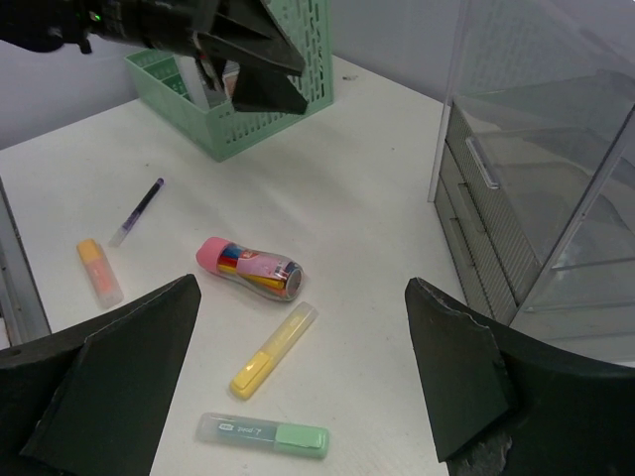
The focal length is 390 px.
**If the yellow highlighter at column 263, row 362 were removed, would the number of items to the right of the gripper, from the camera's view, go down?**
no

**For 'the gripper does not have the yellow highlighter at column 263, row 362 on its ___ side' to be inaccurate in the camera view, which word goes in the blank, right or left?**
left

